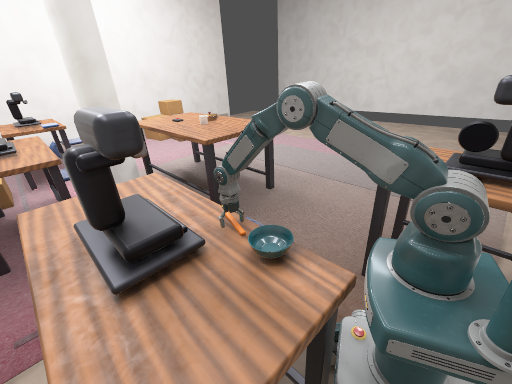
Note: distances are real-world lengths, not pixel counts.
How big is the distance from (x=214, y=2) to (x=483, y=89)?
7015 millimetres

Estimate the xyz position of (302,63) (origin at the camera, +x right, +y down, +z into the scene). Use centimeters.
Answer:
(162.0, -447.6, 855.4)

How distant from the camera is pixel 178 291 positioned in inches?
25.47

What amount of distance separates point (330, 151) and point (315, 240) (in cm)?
250.5

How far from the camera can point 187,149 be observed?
4711 mm

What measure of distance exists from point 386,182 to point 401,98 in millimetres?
7803

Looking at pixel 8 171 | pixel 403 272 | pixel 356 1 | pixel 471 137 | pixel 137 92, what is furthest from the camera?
pixel 356 1

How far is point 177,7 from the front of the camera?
19.922 feet

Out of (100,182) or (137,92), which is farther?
(137,92)

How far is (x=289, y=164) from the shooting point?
360.4 cm

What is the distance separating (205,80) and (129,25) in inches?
86.36

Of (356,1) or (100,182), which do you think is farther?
(356,1)

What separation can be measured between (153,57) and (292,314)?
7.002 metres

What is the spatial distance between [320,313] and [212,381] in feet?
0.869

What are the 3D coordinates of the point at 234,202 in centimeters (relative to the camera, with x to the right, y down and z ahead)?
(-7.4, 3.6, 84.6)

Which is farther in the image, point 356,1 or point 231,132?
point 356,1

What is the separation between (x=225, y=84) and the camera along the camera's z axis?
7.650 m

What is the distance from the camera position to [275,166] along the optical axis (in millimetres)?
3577

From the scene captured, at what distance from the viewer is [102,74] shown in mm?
2270

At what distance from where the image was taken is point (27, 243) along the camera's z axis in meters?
0.881

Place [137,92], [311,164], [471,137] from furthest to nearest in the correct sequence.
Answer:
[137,92] > [311,164] > [471,137]

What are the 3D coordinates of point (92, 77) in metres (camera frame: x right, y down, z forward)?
(-1.477, -1.034, 2.218)

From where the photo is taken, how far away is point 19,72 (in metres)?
4.502
